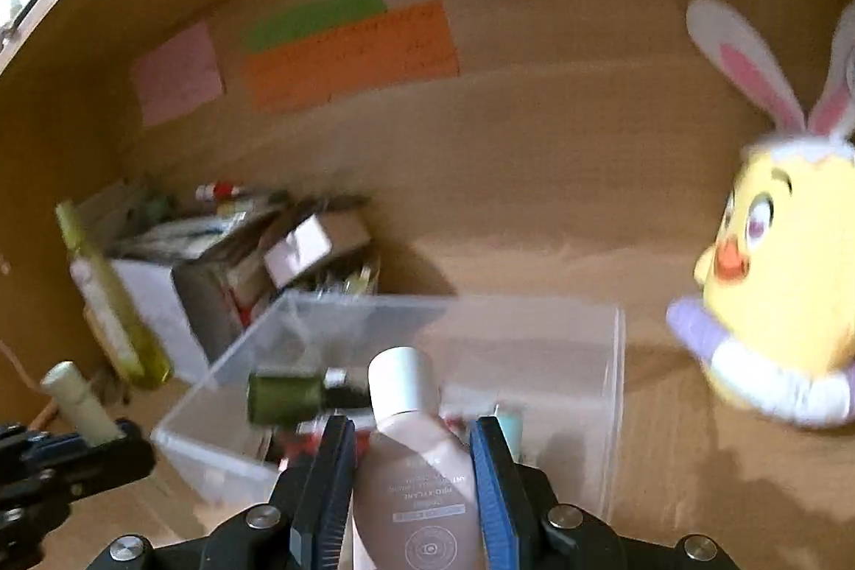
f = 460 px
(1) Suppose a camera move to centre the yellow chick plush is too large. Which side of centre will the yellow chick plush end up on, right or left?
Solution: Left.
(2) If you nudge a selection box from the white cap seen at <402, 381> to the yellow chick plush on this image using arrow keys, do you press right or left?
Solution: Right.
